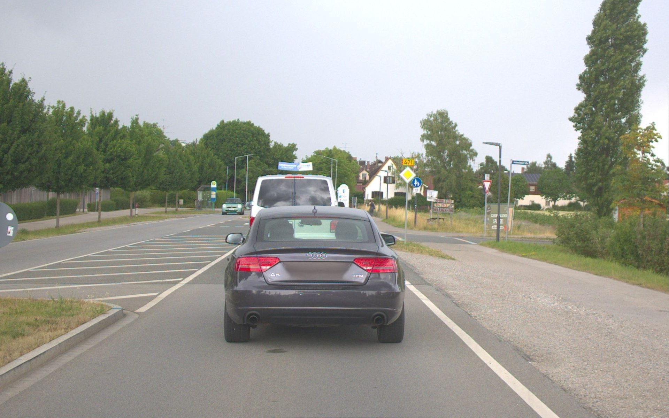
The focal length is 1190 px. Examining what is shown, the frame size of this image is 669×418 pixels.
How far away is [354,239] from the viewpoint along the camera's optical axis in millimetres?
11354

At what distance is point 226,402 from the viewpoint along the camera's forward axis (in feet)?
28.6

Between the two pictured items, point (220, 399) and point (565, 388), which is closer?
point (220, 399)

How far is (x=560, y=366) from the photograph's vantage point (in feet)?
36.7

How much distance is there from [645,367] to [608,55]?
50113mm

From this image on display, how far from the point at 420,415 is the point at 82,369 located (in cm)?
343

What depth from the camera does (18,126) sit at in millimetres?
50951

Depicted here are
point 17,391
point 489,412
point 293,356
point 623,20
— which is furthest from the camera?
point 623,20

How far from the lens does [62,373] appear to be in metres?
10.2

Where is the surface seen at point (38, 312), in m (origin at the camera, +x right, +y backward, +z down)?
(-3.50, -14.21, 1.28)

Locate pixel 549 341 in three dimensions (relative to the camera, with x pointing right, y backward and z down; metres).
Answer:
(2.38, -13.09, 1.49)

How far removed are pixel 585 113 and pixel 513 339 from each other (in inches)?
1935

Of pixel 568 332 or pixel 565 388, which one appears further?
pixel 568 332

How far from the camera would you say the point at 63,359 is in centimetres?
1092

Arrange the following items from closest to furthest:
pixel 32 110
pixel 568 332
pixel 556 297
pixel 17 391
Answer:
pixel 17 391, pixel 568 332, pixel 556 297, pixel 32 110

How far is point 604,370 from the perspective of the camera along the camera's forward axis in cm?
1101

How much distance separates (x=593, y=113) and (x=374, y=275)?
50.7 meters

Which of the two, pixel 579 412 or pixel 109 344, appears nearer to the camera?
pixel 579 412

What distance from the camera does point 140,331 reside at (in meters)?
13.0

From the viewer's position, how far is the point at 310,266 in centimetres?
1104

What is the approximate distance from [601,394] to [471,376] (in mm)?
1079

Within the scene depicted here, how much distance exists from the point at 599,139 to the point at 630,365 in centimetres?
4889

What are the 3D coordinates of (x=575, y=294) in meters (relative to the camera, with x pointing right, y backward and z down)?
(4.32, -21.26, 1.59)
